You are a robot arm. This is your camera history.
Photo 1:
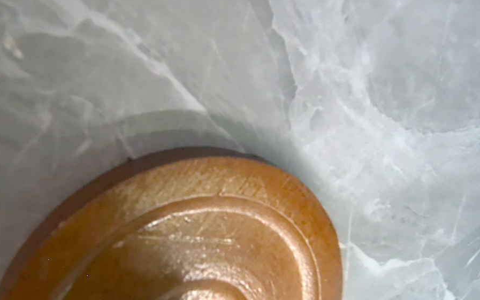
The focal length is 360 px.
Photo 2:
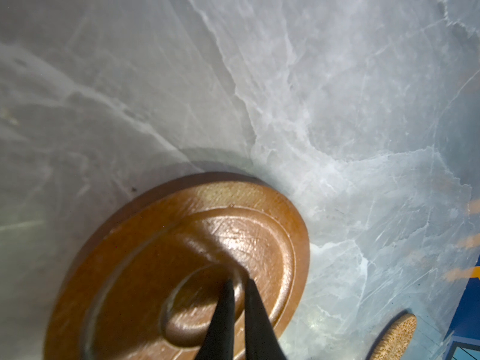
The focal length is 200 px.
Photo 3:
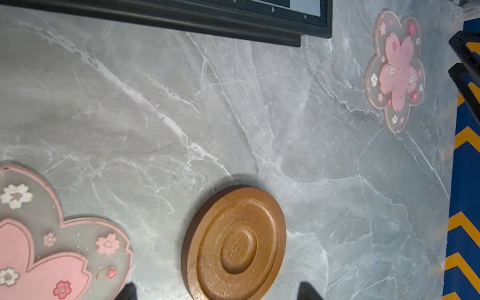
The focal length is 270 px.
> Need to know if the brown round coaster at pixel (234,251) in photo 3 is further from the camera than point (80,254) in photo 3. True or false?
True
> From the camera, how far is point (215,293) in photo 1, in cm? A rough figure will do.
10
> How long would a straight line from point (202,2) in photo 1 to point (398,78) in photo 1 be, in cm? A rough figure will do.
8
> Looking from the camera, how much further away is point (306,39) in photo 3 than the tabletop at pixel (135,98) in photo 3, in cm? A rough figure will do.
10
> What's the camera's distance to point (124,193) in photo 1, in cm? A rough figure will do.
8
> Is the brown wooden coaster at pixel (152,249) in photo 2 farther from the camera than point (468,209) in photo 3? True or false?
False
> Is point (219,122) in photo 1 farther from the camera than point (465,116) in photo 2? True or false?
False
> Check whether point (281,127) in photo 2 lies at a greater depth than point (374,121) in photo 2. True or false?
False
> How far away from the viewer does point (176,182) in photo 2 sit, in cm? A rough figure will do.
7
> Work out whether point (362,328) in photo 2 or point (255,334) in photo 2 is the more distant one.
point (362,328) in photo 2
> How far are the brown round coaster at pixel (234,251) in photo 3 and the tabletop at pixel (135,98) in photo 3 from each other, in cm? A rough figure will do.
15
